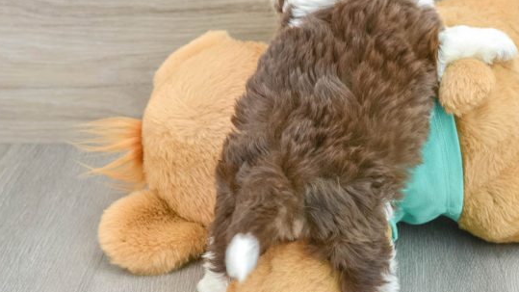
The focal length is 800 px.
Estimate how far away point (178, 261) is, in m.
0.69
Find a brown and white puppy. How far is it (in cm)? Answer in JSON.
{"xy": [337, 116], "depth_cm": 56.7}
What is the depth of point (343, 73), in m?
0.58
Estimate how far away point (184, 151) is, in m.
0.68
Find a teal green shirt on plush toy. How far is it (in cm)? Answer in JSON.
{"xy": [434, 176], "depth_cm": 64.2}
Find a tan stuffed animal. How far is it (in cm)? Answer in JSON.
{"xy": [491, 156], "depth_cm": 65.2}
